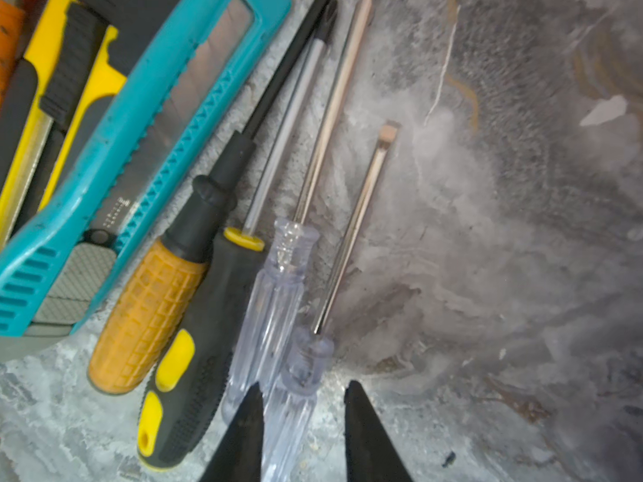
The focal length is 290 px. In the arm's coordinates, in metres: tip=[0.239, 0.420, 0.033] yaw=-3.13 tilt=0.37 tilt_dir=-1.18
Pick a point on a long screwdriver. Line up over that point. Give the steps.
Long screwdriver: pixel (166, 278)
Spot straight below the gripper: (300, 374)
Offset right in the picture ≈ -0.042 m
Offset up in the picture ≈ 0.036 m
Picture right, in the arm's axes = (cos(yaw), sin(yaw)) = (cos(-3.13), sin(-3.13)) = (-1.000, -0.012)
Picture up, in the arm's axes = (-sin(yaw), cos(yaw)) = (0.012, -1.000)
Move = offset right × picture right + offset up × picture up = -0.042 × (-1.000, -0.012) + 0.036 × (0.012, -1.000) = (0.042, -0.035) m
New position = tip + move = (0.239, 0.420) + (0.042, -0.035) = (0.281, 0.385) m
Length of the move = √(0.042² + (-0.035)²) = 0.055 m
Lined up before the move (within 0.02 m)? 0.055 ≥ 0.02, so no
